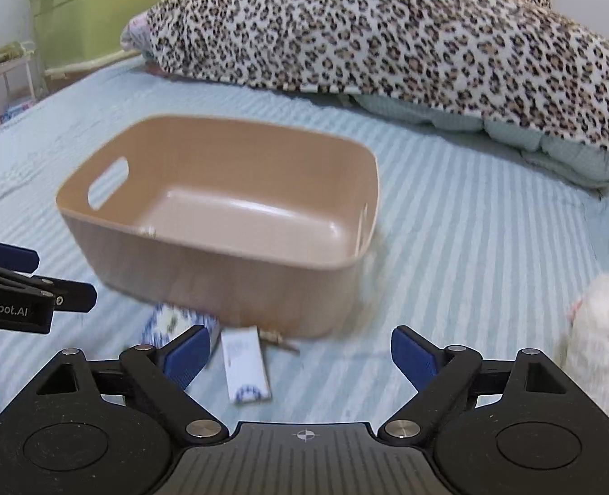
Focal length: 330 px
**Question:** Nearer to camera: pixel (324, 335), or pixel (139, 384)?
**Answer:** pixel (139, 384)

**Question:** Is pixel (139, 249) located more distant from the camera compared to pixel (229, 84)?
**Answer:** No.

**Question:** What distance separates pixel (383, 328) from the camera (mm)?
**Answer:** About 310 millimeters from the camera.

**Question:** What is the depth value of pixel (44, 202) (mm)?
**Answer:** About 417 millimeters from the camera.

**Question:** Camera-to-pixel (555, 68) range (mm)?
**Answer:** It's 446 millimeters away.

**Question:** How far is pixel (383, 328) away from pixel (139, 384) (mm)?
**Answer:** About 269 millimeters, straight-line.

